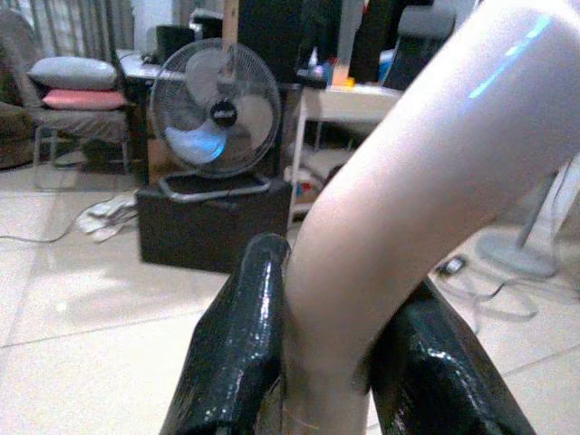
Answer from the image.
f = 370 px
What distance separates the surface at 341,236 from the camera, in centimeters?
6
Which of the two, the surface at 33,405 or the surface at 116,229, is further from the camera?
surface at 116,229
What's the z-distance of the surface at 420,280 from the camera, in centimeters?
6
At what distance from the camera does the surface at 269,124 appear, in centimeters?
125
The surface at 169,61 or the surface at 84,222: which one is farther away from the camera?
surface at 84,222
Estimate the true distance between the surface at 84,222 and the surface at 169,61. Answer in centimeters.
80
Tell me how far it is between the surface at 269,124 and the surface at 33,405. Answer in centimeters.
100
